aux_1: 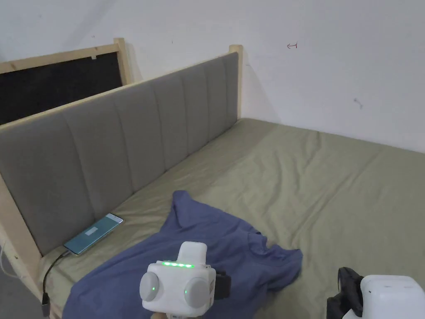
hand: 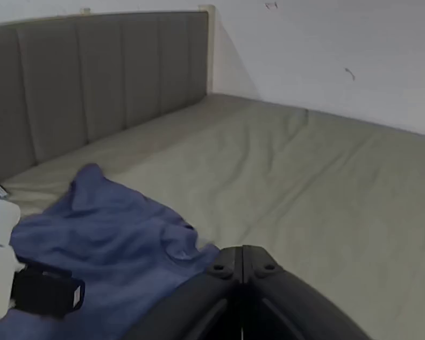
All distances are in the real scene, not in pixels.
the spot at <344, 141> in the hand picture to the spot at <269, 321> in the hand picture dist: 87.2 cm
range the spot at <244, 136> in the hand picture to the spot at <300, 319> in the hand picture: 82.3 cm
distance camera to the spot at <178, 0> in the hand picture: 124.3 cm
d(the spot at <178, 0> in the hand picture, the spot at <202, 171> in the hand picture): 95.1 cm
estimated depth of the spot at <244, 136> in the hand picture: 87.8 cm
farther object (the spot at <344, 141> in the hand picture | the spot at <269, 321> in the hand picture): the spot at <344, 141> in the hand picture
